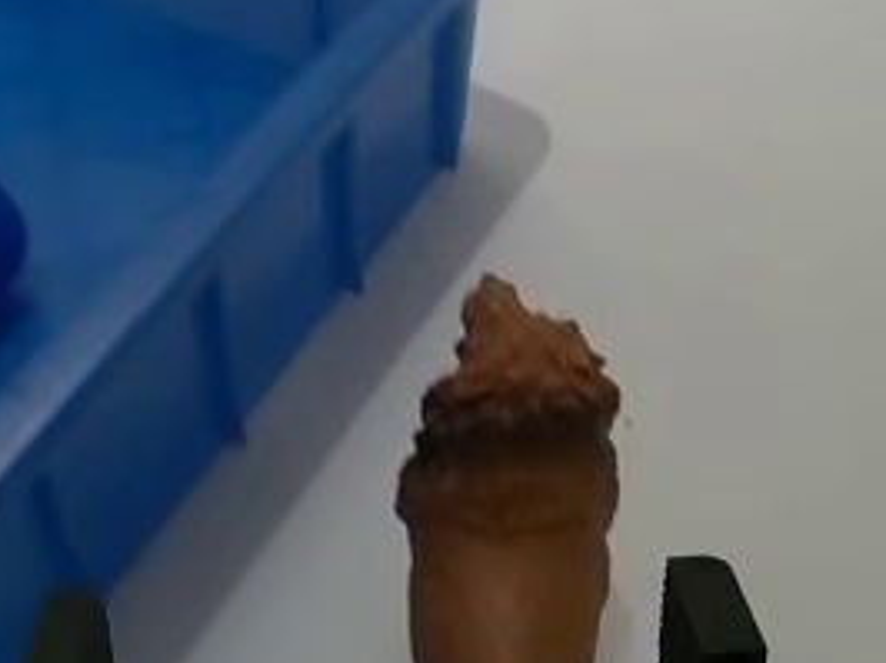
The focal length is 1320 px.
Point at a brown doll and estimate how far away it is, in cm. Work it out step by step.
Location: (504, 551)
Endpoints: (411, 578), (607, 578)
Span in the image = 607 - 411 = 196 px
Actual span ~ 2.9 cm
Distance from the camera = focal length * actual span / span in the image = 1320 * 2.9 / 196 = 19.5 cm
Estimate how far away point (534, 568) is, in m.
0.188
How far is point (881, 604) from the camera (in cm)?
24.1
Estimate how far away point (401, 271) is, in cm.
29.8
